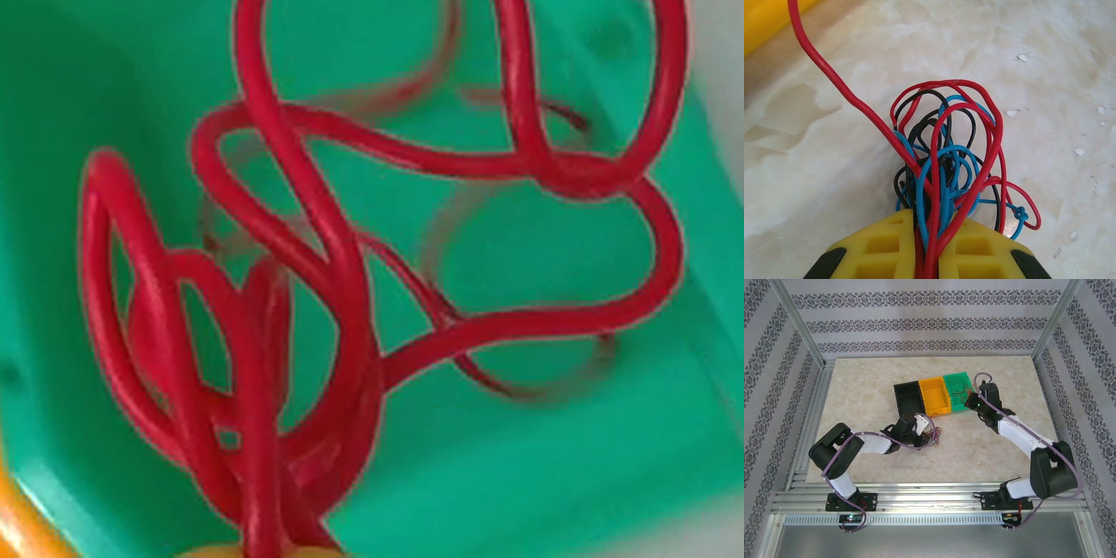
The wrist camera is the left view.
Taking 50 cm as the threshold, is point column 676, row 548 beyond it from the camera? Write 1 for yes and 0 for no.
0
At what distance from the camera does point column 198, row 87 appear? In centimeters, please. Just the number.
28.5
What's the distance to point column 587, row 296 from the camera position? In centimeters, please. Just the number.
23.1
